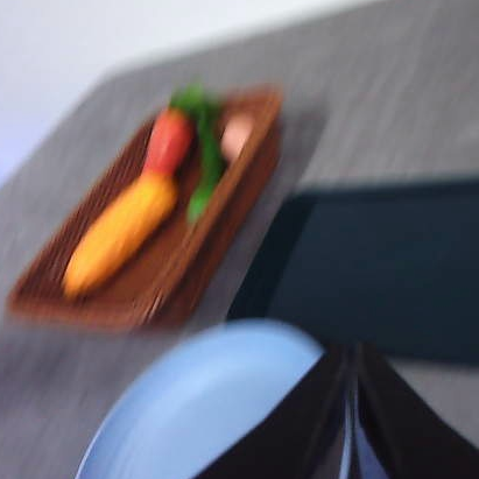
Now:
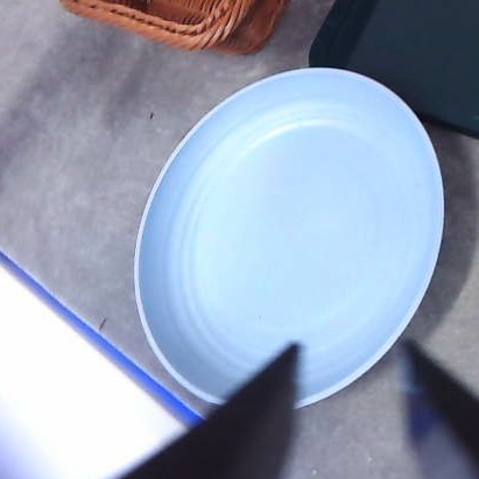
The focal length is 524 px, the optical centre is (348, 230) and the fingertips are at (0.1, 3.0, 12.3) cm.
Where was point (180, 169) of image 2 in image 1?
[113, 433]
